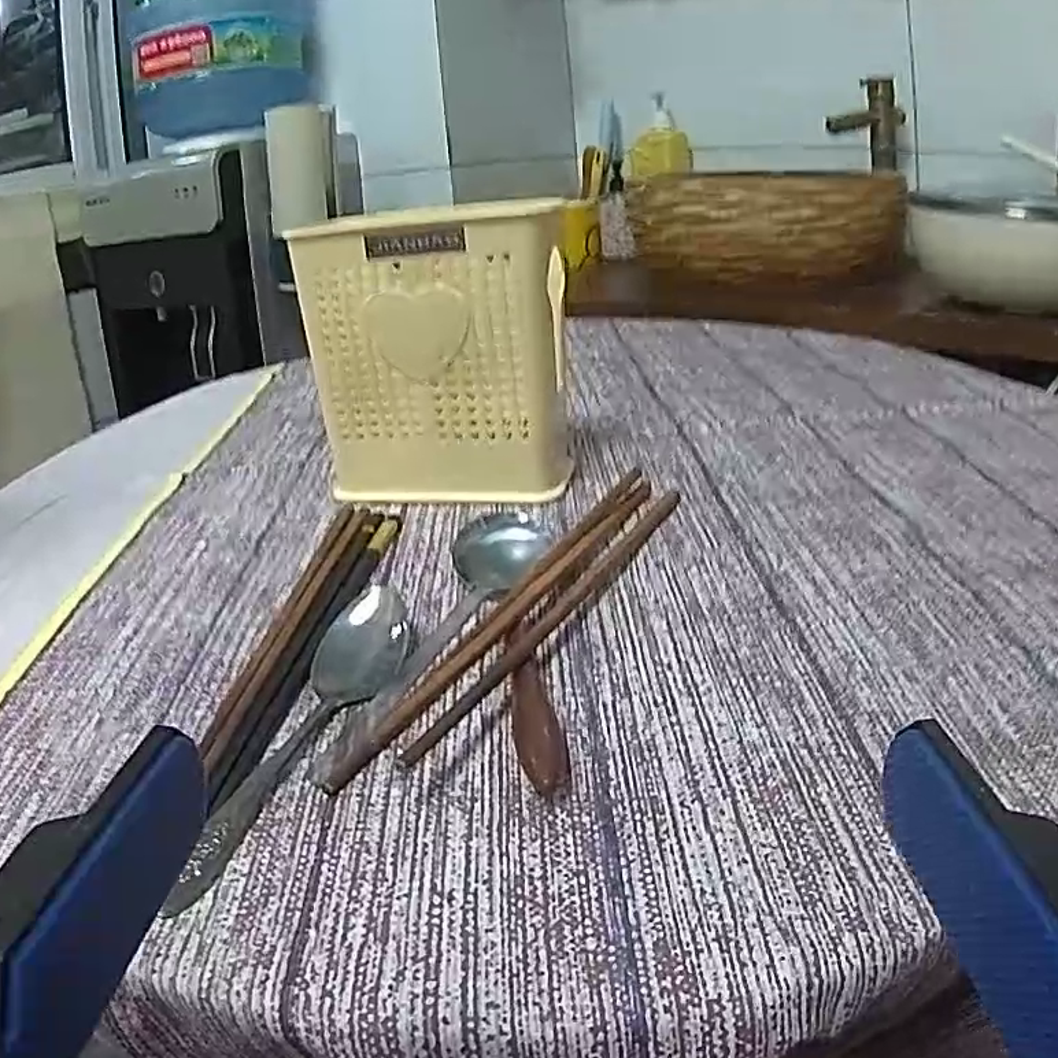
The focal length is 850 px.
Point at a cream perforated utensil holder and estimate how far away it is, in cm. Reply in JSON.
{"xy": [429, 313], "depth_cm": 41.2}
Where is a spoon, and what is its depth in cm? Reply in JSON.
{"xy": [361, 654], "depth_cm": 30.3}
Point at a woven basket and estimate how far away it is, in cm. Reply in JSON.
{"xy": [703, 226], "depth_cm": 93.9}
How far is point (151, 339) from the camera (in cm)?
111.2
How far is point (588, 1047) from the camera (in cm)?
16.1
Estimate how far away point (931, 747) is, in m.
0.098
